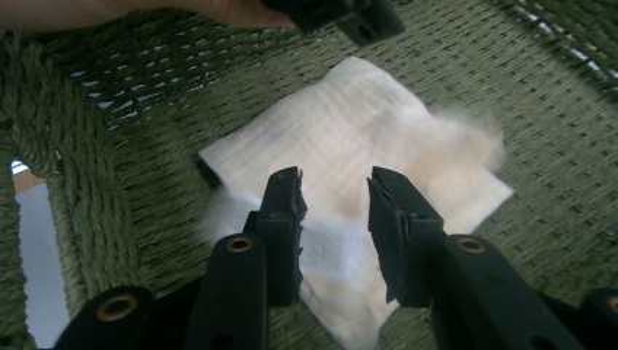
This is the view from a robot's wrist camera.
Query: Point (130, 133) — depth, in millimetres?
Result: Approximately 232 mm.
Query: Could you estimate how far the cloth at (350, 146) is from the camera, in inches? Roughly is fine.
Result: Approximately 8 in.
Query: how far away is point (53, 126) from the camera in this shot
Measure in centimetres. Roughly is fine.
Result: Approximately 16 cm.
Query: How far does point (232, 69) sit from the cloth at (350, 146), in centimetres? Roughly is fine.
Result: Approximately 13 cm.
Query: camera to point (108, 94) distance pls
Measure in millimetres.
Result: Approximately 223 mm.
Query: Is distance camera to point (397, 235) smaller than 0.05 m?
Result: No.
